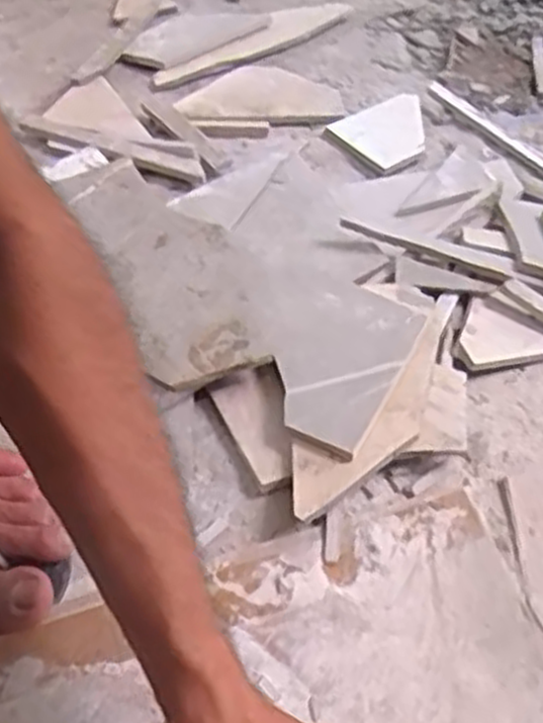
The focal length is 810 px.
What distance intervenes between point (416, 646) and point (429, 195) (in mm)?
389

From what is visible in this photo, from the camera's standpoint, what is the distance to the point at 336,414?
1.734 feet

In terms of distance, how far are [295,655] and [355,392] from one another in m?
0.17

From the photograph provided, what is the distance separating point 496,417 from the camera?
1.951 feet

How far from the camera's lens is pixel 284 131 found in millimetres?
784

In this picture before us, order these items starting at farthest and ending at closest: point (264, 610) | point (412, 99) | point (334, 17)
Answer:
point (334, 17) > point (412, 99) > point (264, 610)

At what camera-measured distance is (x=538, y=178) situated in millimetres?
757

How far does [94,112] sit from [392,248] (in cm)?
34.5

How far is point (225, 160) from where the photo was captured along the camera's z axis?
28.97 inches

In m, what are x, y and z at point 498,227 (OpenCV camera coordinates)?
(0.190, -0.113, 0.679)

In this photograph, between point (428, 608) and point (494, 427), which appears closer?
point (428, 608)

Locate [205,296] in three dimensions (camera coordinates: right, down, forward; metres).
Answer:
(-0.048, -0.047, 0.584)

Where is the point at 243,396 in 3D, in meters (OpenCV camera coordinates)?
(-0.020, 0.025, 0.575)

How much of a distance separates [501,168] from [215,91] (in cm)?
29.4

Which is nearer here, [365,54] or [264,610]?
[264,610]

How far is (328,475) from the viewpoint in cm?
51.8

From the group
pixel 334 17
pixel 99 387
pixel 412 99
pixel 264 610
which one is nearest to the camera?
pixel 99 387

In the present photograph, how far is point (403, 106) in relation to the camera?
2.651 feet

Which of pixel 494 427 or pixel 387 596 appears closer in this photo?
pixel 387 596

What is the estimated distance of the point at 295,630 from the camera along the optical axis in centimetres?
47.8

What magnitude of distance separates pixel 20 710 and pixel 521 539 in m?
0.31

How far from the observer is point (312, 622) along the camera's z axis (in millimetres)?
481

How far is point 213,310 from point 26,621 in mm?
238
